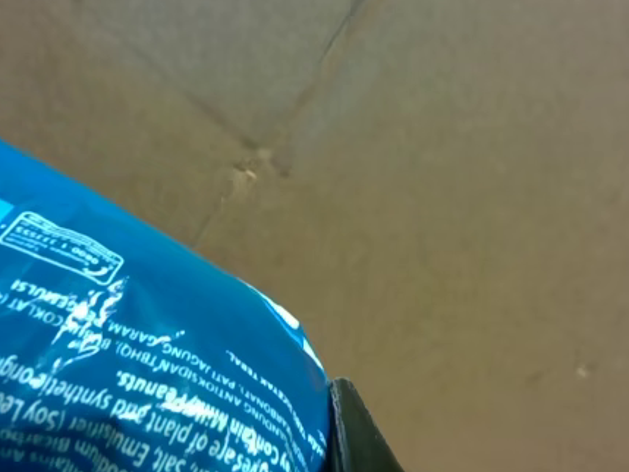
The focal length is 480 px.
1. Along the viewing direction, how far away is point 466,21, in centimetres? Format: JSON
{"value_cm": 14.5}
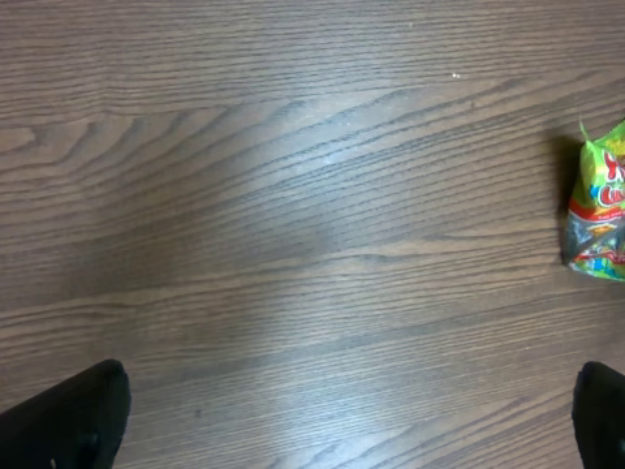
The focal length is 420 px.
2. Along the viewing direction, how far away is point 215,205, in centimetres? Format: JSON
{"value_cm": 32.2}
